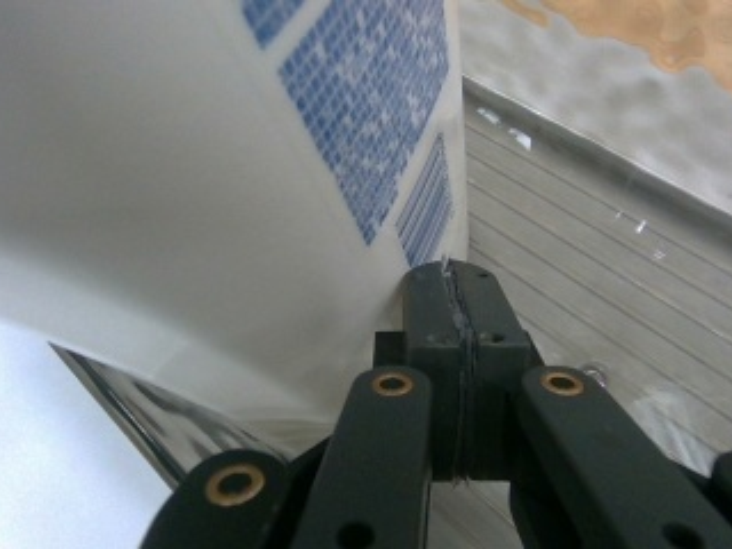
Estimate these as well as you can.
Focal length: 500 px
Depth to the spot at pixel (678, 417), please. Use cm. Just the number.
13.4
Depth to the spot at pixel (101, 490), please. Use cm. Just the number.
16.0
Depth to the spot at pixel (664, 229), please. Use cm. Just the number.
15.7
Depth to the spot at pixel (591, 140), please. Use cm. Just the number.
17.5
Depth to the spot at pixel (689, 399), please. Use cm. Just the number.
13.6
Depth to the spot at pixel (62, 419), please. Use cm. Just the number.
17.3
